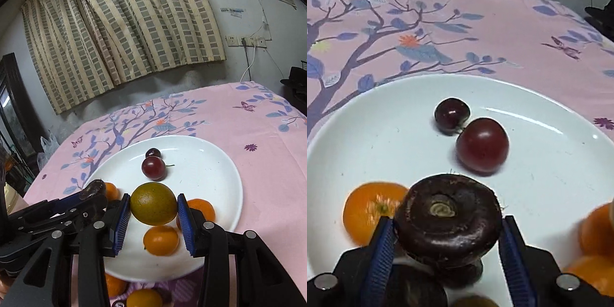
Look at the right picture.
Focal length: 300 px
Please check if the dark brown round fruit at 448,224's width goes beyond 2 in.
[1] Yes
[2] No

2

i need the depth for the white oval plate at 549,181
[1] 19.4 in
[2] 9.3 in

2

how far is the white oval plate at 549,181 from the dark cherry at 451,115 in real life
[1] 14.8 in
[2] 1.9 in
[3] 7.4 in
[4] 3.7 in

4

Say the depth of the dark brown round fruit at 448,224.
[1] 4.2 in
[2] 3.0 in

1

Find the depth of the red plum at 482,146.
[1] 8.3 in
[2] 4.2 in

1

